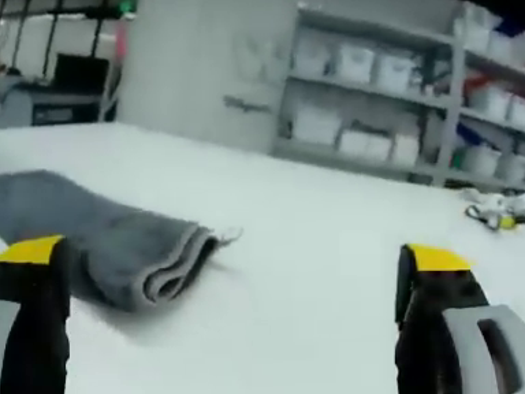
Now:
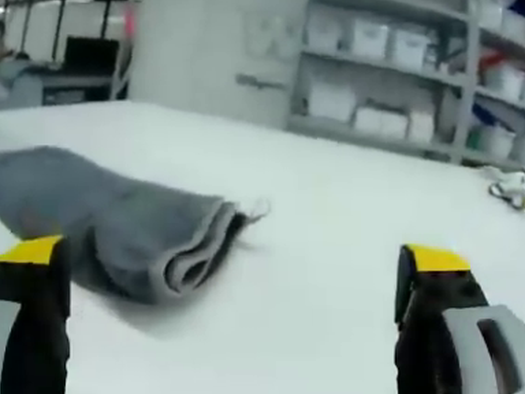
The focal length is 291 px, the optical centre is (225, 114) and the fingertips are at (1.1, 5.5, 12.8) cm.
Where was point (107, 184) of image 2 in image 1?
[95, 207]
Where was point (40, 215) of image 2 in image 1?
[36, 231]
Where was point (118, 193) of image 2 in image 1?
[105, 216]
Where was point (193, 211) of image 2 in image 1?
[169, 233]
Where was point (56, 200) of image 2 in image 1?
[50, 220]
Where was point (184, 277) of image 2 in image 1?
[160, 290]
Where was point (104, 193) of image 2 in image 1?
[93, 216]
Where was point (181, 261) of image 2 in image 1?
[158, 277]
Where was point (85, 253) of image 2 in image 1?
[79, 269]
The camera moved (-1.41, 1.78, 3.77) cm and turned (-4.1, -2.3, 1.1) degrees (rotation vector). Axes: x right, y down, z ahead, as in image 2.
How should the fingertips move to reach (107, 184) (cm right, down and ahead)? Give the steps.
In image 1: (95, 207)
Lens distortion: too large to triangulate
Estimated depth ≈ 33.5 cm
Right of the camera ≈ -14.8 cm
Down from the camera ≈ 8.7 cm
Offset = (right, down, depth) - fingertips = (-14.8, 8.7, 33.5) - (1.1, 5.5, 12.8) = (-15.9, 3.2, 20.7) cm
Is that point where the fingertips would close? no
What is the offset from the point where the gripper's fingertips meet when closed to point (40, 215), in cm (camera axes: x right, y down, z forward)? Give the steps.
In image 1: (36, 231)
Lens distortion: too large to triangulate
Estimated depth ≈ 23.0 cm
Right of the camera ≈ -18.2 cm
Down from the camera ≈ 9.9 cm
Offset = (right, down, depth) - fingertips = (-18.2, 9.9, 23.0) - (1.1, 5.5, 12.8) = (-19.3, 4.4, 10.2) cm
Is that point where the fingertips would close? no
